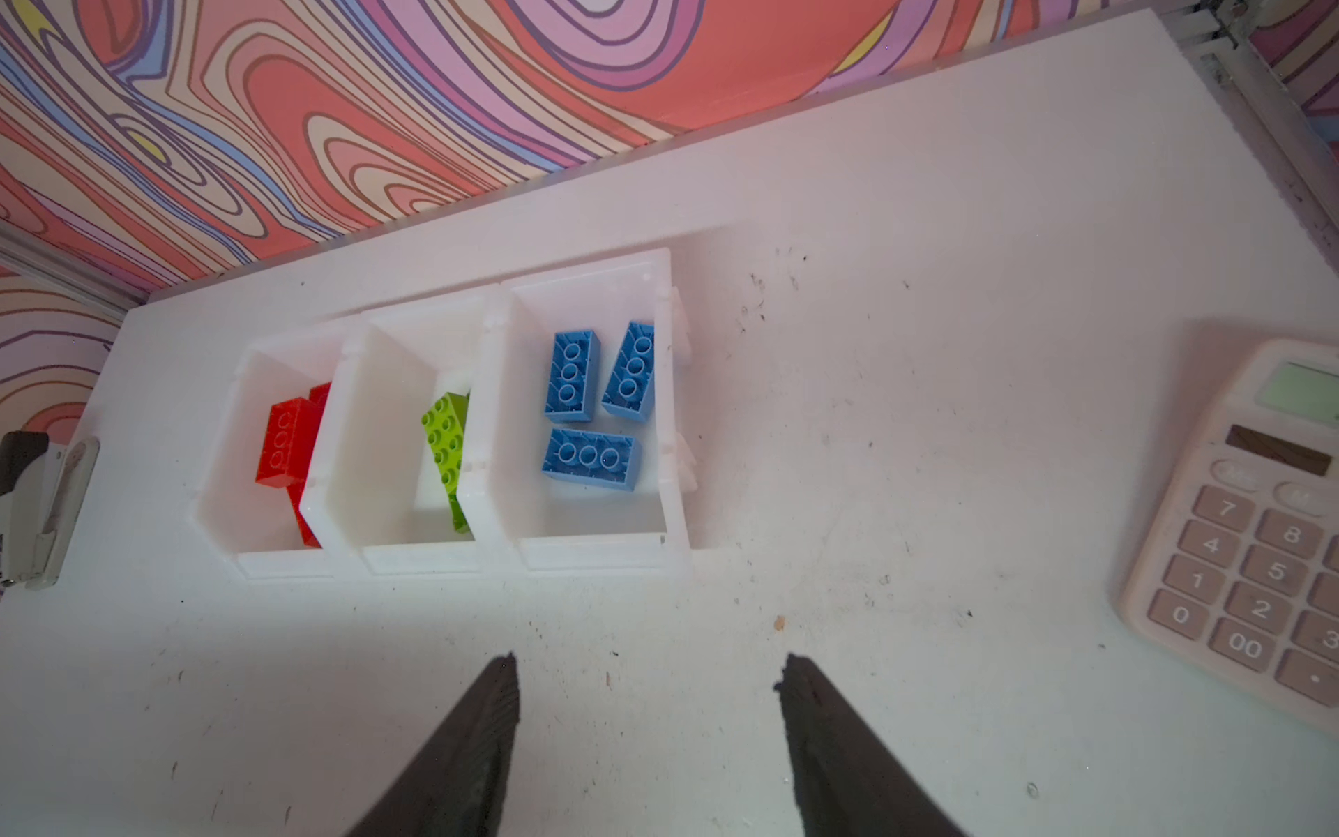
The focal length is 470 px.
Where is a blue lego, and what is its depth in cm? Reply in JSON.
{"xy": [630, 393], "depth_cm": 33.5}
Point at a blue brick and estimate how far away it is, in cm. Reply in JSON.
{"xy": [583, 457], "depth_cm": 32.1}
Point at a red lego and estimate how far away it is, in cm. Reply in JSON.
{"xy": [295, 416], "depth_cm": 38.2}
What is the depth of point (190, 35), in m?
0.391
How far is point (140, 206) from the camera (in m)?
0.536
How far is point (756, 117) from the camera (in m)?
0.432
